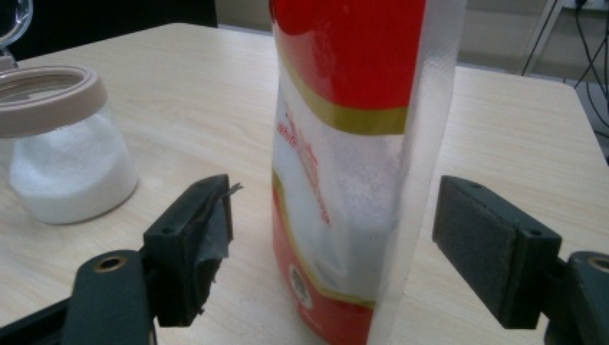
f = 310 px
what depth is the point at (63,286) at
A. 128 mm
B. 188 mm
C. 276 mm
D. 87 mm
B.
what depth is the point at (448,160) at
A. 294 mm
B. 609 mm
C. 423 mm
A.
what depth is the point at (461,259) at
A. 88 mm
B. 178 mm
A.
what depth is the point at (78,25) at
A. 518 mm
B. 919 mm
B.
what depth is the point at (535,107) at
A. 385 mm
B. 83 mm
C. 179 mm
A.
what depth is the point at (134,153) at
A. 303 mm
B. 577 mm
A.
